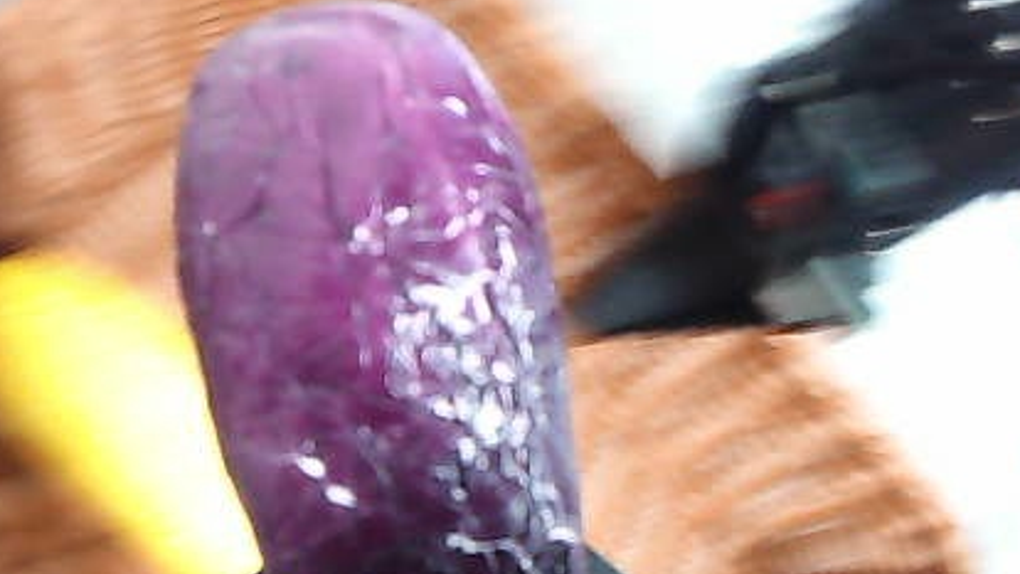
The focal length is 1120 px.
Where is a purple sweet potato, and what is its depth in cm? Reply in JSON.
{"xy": [363, 242], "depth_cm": 8.9}
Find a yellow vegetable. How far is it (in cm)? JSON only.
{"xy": [67, 360], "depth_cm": 28.9}
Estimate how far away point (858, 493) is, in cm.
37.8
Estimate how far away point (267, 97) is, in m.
0.091
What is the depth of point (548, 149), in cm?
38.0
